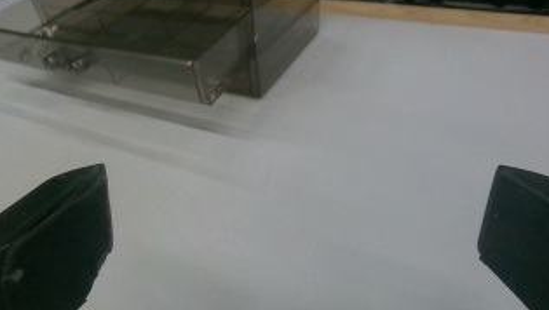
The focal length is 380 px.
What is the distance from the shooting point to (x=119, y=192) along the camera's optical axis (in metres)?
0.230

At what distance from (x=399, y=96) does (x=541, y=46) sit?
0.504 feet

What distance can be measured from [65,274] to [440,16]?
47.5 cm

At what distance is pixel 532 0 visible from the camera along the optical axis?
1.625m

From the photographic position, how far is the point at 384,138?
257 mm

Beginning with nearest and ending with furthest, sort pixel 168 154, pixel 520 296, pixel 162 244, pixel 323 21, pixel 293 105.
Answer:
pixel 520 296 → pixel 162 244 → pixel 168 154 → pixel 293 105 → pixel 323 21

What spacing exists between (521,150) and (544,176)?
18.7cm

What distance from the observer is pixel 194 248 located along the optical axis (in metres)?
0.196

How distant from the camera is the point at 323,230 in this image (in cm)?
20.2

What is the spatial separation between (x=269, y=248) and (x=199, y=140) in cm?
10.4

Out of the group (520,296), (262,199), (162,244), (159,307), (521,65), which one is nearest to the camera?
(520,296)

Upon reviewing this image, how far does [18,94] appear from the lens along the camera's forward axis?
328 mm

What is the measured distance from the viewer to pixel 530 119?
0.265m

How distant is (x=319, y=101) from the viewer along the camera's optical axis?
29.4 centimetres

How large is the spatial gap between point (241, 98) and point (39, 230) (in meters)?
0.249

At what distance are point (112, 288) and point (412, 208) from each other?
162mm

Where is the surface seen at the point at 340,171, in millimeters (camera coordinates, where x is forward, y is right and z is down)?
(235, 40, 10)

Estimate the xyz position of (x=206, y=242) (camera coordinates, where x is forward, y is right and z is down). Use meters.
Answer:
(0.198, -0.036, 0.047)

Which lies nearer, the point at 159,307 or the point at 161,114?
the point at 159,307

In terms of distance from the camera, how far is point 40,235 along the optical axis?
0.061m

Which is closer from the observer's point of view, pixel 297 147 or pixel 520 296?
pixel 520 296

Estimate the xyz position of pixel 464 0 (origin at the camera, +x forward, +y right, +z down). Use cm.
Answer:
(170.7, 83.4, -68.0)

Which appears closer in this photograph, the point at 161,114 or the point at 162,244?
the point at 162,244
